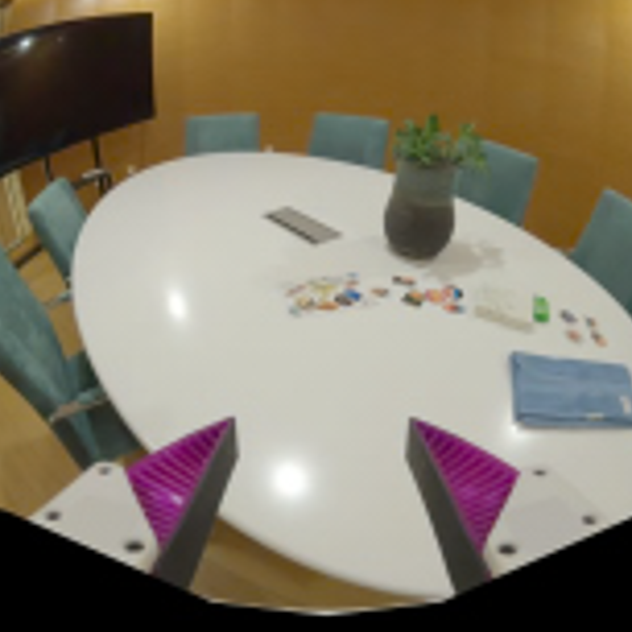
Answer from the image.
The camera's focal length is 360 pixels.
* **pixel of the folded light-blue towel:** x=576, y=390
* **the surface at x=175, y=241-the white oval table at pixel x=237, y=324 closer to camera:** white oval table at pixel x=237, y=324
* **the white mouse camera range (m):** Not found
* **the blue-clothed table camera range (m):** Not in view
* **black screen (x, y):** x=55, y=92
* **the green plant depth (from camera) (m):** 0.879
